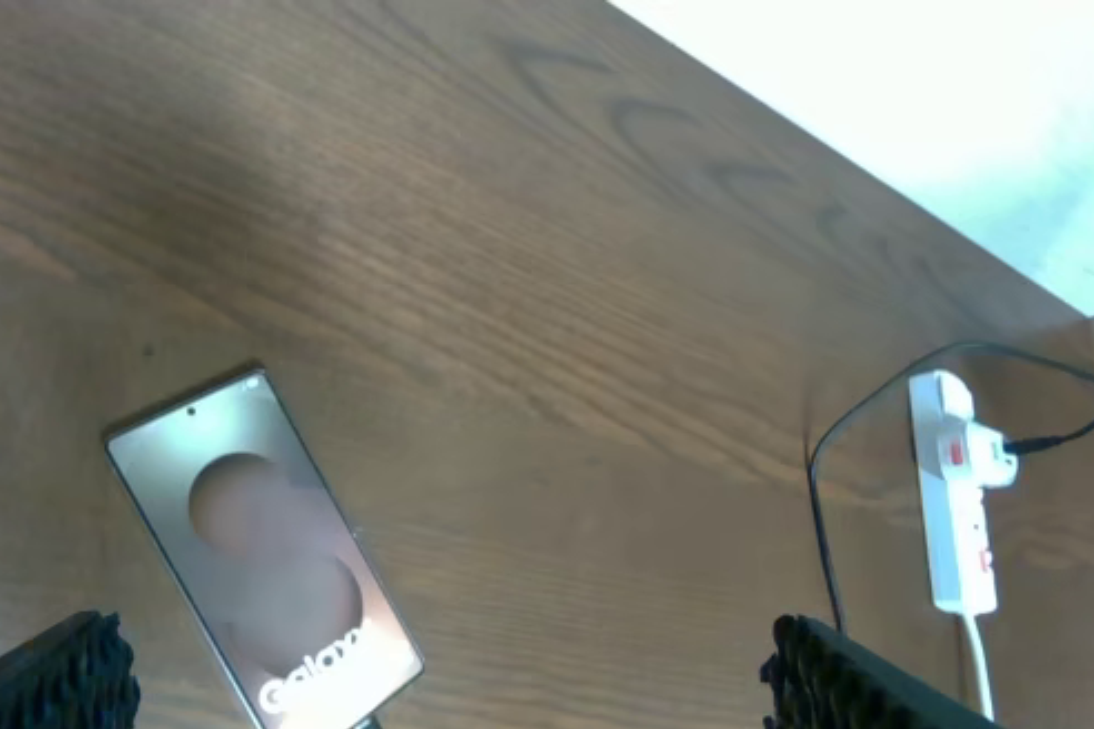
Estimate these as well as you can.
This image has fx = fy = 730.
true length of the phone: 16cm
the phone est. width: 7cm
